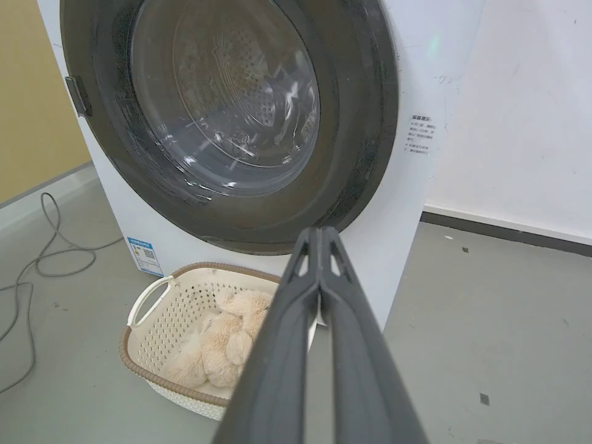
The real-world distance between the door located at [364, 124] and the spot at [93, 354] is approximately 69.8 cm.
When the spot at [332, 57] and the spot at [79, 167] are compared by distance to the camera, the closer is the spot at [332, 57].
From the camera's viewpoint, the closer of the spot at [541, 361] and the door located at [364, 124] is the door located at [364, 124].
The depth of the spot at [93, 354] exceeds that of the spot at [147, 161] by 11.8 cm.
